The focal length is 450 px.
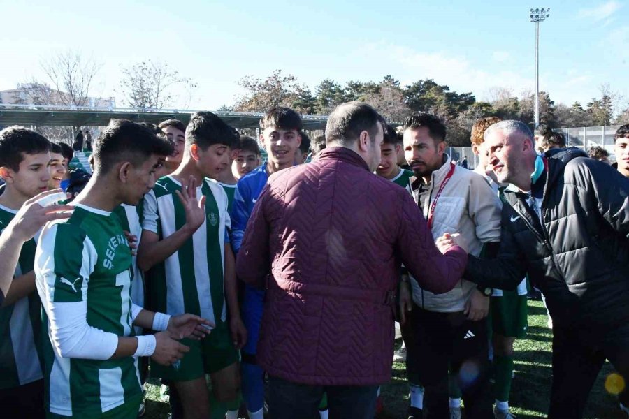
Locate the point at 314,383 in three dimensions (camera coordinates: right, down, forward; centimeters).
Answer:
(0, 79, 205)

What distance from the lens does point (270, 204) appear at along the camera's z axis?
2.22 metres

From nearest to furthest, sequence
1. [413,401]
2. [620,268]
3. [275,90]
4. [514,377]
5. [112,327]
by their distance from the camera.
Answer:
[112,327] → [620,268] → [413,401] → [514,377] → [275,90]

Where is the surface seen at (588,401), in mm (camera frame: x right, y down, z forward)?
(2502, 1754, 4129)

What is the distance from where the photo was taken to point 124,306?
217cm

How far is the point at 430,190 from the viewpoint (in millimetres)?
3180

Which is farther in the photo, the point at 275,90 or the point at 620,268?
the point at 275,90

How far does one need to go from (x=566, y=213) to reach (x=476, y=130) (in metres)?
2.40

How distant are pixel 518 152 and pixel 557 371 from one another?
1.47 meters

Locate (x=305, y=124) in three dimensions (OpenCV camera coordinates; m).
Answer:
(-0.72, -7.02, 37.34)

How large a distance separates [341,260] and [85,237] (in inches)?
43.9

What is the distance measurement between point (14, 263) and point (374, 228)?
1608 mm

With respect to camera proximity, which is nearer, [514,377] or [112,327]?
[112,327]

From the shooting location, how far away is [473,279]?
9.63ft

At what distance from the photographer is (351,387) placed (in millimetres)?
2139

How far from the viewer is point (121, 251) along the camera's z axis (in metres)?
2.13

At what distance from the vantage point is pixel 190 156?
2.97m

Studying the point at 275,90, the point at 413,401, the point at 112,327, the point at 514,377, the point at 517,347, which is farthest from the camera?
the point at 275,90

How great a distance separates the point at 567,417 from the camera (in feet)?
9.56

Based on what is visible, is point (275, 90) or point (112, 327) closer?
point (112, 327)

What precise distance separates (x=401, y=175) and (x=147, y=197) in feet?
8.39

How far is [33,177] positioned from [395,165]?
3.07 metres

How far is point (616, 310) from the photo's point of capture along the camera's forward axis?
8.63 feet
